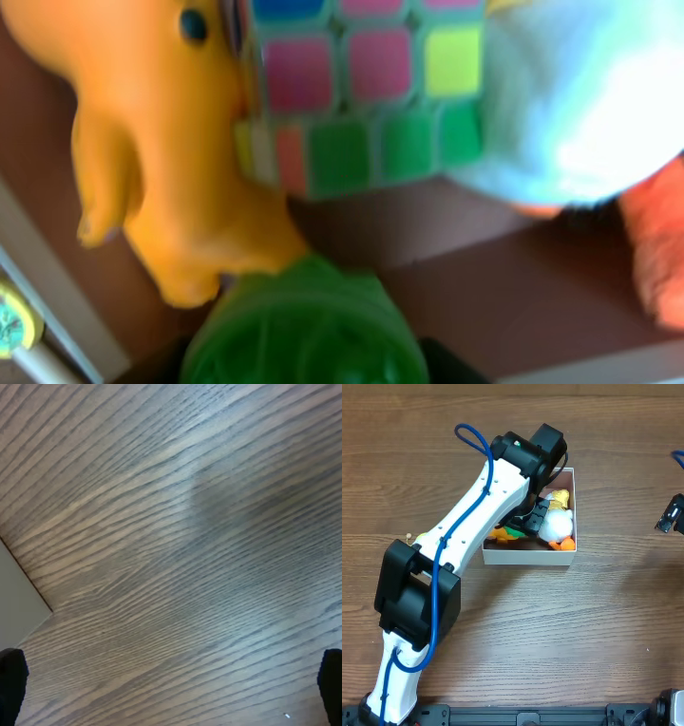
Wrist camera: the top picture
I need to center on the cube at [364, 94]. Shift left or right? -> Right
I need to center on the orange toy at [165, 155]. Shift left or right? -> Left
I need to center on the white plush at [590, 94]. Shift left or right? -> Right
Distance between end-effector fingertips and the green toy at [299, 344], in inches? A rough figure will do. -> 1 in
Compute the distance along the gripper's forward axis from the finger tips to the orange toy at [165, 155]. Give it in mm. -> 37 mm
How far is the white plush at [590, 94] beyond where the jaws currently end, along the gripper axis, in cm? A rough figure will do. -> 2 cm
